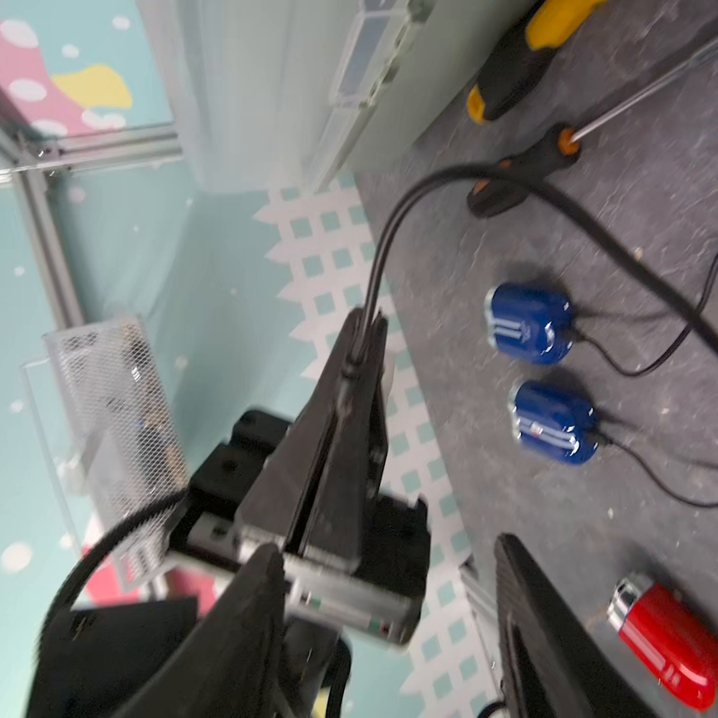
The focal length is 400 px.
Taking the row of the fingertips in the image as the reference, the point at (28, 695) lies below it.
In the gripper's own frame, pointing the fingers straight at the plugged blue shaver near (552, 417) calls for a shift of 12 cm right and 9 cm down.
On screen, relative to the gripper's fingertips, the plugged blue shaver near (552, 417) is higher.
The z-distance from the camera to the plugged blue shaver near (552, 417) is 30 cm.
